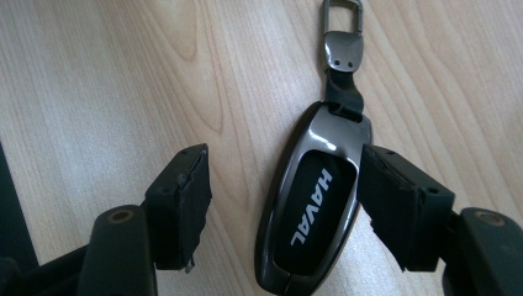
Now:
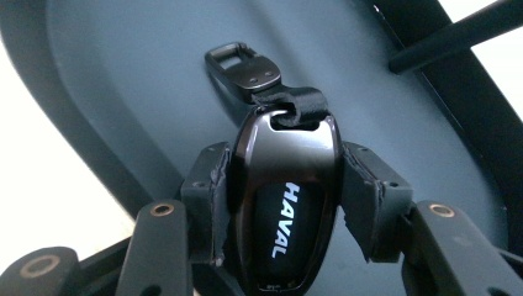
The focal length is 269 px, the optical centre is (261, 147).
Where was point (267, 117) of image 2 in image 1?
moved
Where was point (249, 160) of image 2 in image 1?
moved
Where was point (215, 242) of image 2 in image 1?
on the gripper
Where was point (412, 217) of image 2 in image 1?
on the gripper
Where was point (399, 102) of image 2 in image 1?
out of view
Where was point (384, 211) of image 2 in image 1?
on the gripper
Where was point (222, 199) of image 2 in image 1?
on the gripper
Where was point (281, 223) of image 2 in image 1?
moved
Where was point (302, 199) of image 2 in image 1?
moved
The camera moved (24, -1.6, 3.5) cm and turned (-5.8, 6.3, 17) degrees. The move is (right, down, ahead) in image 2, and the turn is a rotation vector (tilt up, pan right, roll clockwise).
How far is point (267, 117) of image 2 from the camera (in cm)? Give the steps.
In image 1: it moved, so can't triangulate
Depth ~ 8.2 cm
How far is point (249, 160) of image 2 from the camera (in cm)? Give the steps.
In image 1: it moved, so can't triangulate
Depth ~ 8.2 cm
